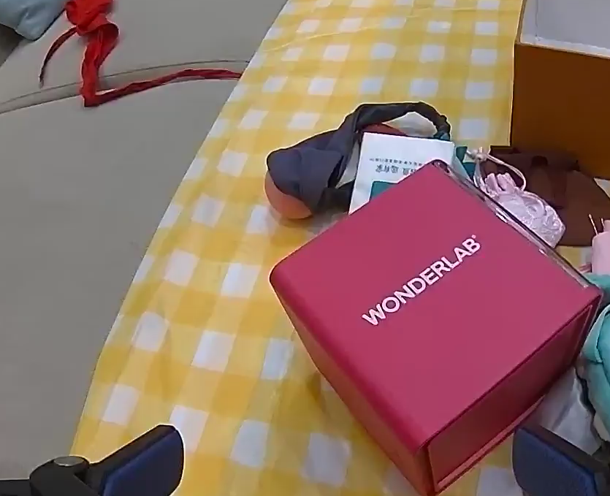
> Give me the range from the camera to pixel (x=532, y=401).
27.6 cm
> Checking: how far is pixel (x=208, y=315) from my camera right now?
40.8 cm
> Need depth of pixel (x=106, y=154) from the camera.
59.0 cm
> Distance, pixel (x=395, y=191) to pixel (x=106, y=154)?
41.8 cm
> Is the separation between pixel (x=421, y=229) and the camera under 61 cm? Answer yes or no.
yes
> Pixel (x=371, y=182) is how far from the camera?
39.5 cm
